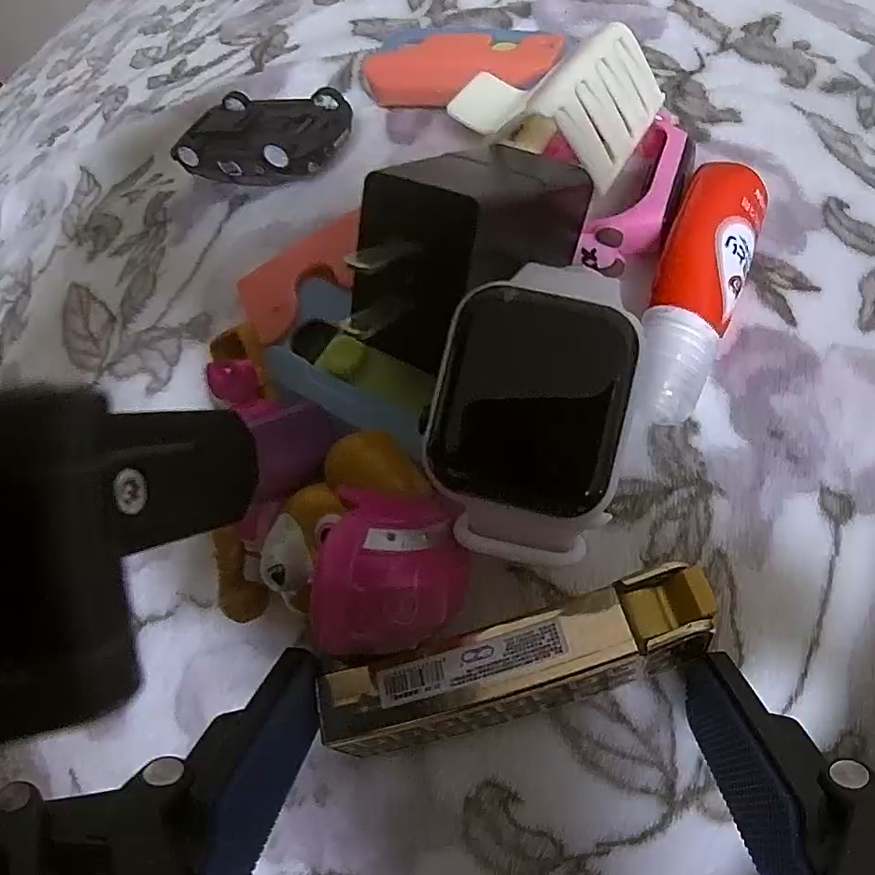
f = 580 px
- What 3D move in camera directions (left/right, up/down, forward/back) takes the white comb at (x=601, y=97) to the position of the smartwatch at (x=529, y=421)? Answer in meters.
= left: 0.021 / down: 0.087 / back: 0.023
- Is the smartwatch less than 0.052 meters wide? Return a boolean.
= true
